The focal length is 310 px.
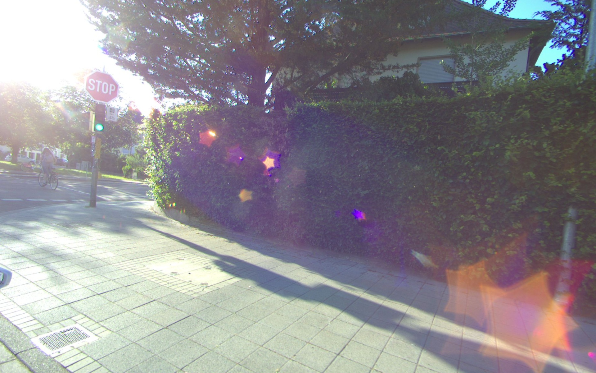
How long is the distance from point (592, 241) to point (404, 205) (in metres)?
2.33

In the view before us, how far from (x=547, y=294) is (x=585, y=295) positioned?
0.40 metres

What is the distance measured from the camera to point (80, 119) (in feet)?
96.6

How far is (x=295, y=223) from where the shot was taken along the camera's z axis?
21.8ft

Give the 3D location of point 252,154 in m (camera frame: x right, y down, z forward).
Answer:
(-1.03, -0.85, 6.67)

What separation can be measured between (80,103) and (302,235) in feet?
113

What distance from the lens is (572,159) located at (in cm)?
404

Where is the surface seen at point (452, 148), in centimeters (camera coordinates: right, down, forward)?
(237, -69, 474)

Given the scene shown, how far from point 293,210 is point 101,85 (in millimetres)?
7595

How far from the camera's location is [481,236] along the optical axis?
15.2 ft

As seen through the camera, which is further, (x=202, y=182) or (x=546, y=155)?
(x=202, y=182)

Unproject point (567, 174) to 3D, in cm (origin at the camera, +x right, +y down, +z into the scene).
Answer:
(355, -25, 406)

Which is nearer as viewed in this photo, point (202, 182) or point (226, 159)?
point (226, 159)

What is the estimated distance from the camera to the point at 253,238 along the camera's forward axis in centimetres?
655

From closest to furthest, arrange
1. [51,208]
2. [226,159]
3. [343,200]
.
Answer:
[343,200], [226,159], [51,208]

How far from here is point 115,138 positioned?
3422 centimetres

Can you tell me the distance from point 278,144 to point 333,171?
168 centimetres

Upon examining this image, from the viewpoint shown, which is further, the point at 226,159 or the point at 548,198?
the point at 226,159

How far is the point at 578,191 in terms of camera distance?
393cm

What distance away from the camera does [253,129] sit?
6650 mm

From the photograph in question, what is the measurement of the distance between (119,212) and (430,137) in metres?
8.53

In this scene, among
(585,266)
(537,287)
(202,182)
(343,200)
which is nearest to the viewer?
(585,266)

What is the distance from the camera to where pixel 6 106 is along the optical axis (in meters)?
26.2
